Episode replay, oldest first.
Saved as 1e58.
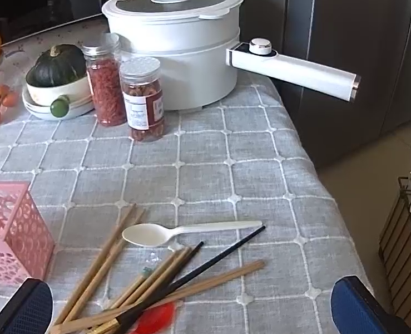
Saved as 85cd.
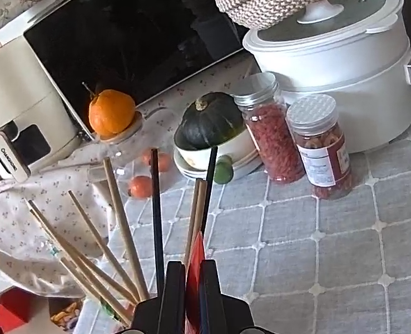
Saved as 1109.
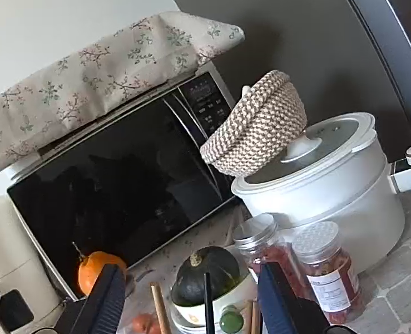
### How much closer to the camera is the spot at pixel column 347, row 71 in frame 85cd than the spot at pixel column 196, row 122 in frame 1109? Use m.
0.284

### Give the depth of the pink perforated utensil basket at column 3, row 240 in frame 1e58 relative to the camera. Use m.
0.267

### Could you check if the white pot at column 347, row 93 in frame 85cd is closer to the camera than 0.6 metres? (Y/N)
Y

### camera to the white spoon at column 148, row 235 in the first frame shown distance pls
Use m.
0.379

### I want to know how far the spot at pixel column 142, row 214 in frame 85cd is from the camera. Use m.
0.558

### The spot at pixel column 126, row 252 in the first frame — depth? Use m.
0.373

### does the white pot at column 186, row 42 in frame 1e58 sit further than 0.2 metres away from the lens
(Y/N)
Y

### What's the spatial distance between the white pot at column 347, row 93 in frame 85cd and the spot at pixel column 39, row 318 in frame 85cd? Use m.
1.063

